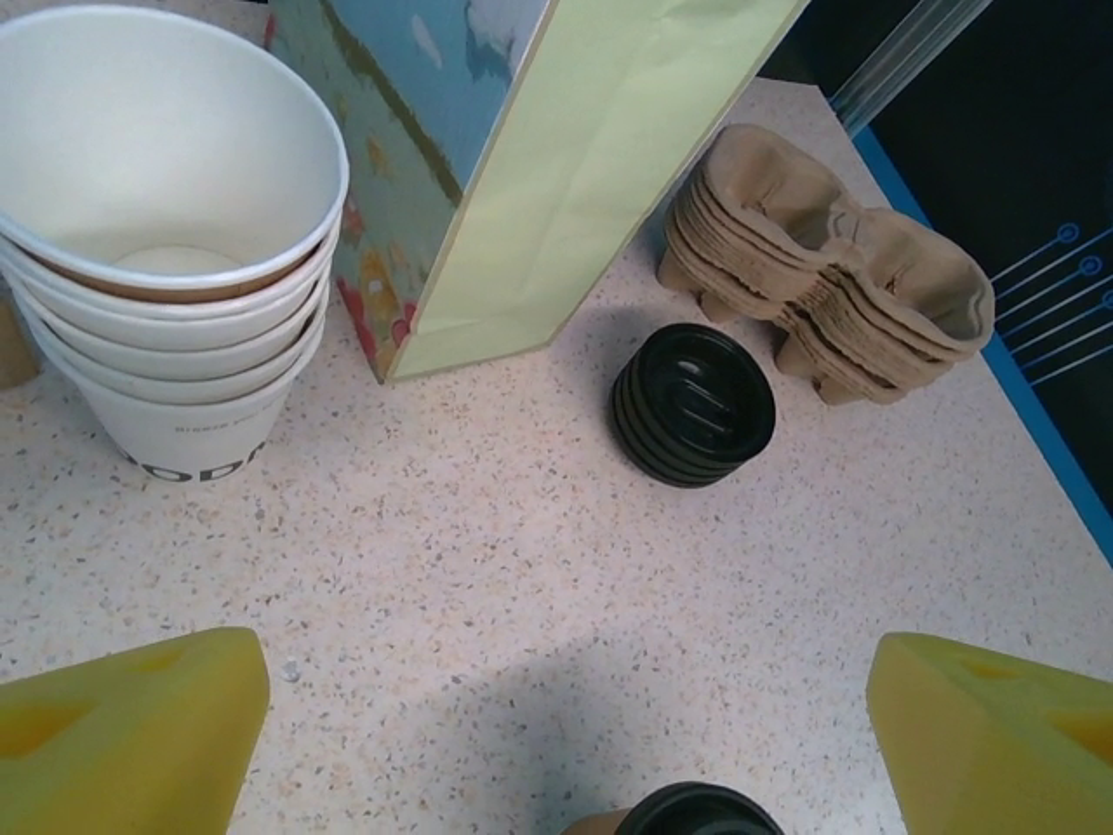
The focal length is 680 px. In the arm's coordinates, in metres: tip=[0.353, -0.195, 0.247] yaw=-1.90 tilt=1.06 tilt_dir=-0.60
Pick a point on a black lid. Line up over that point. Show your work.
Black lid: at (682, 808)
Going straight down, the gripper lands at: (321, 754)
Error right in the image ≈ 0.112 m
Error up in the image ≈ -0.017 m
Image right, in the arm's axes = (cos(yaw), sin(yaw)) = (cos(-1.90), sin(-1.90)) = (-0.323, -0.946)
Image up, in the arm's axes = (-sin(yaw), cos(yaw)) = (0.946, -0.323)
Move = error right × image right + error up × image up = 0.112 × (-0.323, -0.946) + (-0.017) × (0.946, -0.323) = (-0.052, -0.100) m
Goal = tip + move = (0.353, -0.195) + (-0.052, -0.100) = (0.301, -0.295) m
Distance to move = √((-0.052)² + (-0.100)²) = 0.113 m
Lined up already (within 0.02 m)? 0.113 ≥ 0.02, so no
